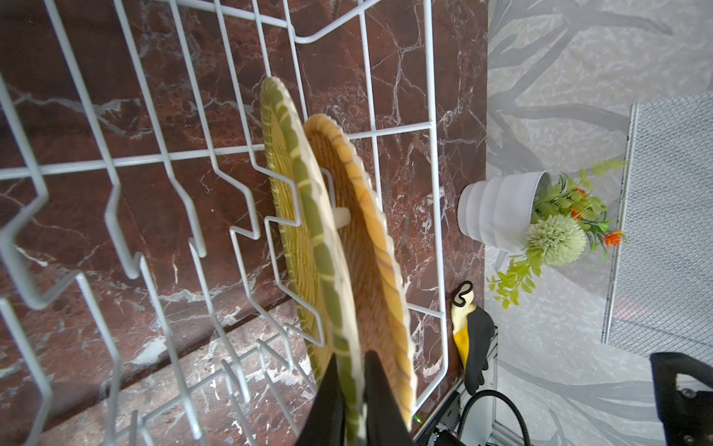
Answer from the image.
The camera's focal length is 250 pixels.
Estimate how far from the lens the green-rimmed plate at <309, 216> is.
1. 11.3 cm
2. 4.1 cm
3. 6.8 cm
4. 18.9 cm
3
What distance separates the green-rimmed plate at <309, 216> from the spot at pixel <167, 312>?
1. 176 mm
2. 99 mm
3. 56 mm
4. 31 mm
1
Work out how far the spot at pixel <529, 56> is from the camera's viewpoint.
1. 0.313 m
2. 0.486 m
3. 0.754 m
2
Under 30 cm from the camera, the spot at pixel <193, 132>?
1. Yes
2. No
1
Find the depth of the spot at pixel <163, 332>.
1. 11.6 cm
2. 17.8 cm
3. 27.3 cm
2
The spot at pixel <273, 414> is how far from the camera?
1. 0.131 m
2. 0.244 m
2
